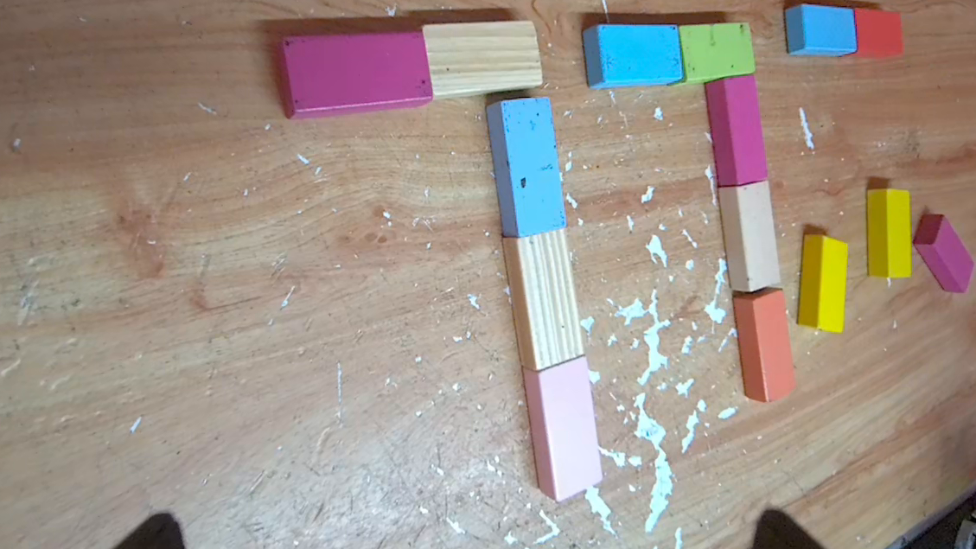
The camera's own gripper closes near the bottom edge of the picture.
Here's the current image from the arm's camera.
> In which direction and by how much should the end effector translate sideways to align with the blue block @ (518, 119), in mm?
25 mm to the right.
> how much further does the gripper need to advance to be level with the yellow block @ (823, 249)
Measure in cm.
Approx. 27 cm.
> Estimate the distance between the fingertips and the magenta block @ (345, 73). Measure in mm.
Approx. 179 mm.
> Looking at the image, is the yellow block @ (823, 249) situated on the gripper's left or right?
Right.
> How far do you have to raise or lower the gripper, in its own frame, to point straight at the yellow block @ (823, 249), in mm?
103 mm down.
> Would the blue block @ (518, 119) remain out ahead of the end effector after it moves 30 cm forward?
No.
